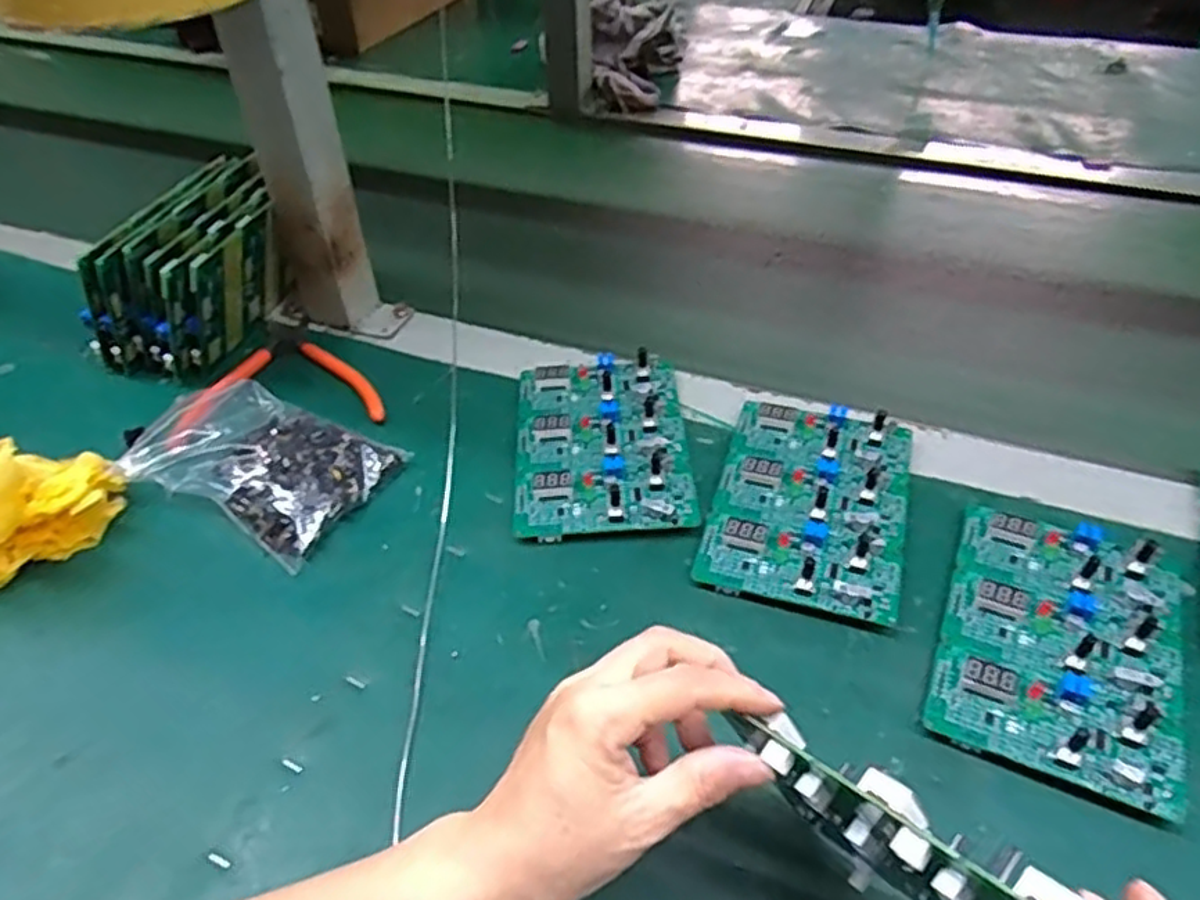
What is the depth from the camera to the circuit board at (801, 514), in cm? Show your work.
Opposite edges: (711, 499), (905, 542)
Actual size parallel to the image plane ≈ 11.5 cm
Size in the image = √((905 - 711)² + (542 - 499)²) = 199 px
Focal length ≈ 800 px
Depth = focal length · actual size / size in the image = 800 · 11.5 / 199 = 46.2 cm
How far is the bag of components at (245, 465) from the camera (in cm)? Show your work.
Opposite edges: (118, 463), (406, 454)
Actual size parallel to the image plane ≈ 17.8 cm
Size in the image = √((406 - 118)² + (463 - 454)²) = 288 px
Depth = focal length · actual size / size in the image = 800 · 17.8 / 288 = 49.4 cm
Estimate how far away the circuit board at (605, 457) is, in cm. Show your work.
Opposite edges: (605, 353), (605, 533)
Actual size parallel to the image plane ≈ 11.4 cm
Size in the image = 533 - 353 = 180 px
Depth = focal length · actual size / size in the image = 800 · 11.4 / 180 = 50.7 cm
